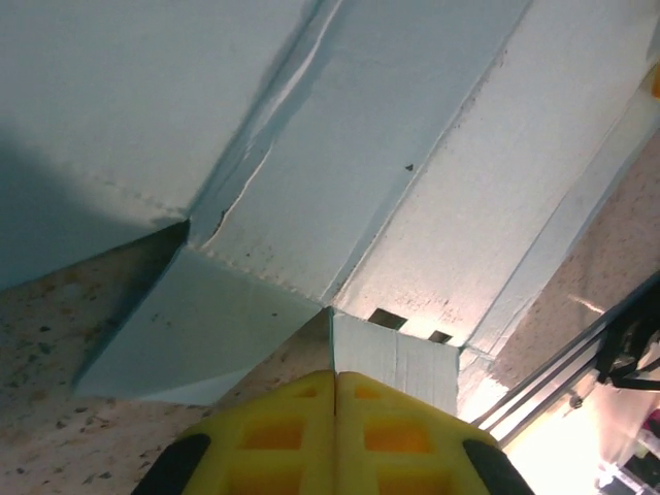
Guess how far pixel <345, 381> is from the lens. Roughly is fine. 8cm
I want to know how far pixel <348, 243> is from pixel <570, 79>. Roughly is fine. 10cm
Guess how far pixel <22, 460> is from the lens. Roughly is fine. 8cm
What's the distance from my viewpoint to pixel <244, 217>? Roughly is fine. 9cm
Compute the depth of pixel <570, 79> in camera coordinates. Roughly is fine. 14cm
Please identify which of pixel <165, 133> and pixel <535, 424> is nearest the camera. pixel <165, 133>
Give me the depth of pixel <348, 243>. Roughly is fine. 11cm
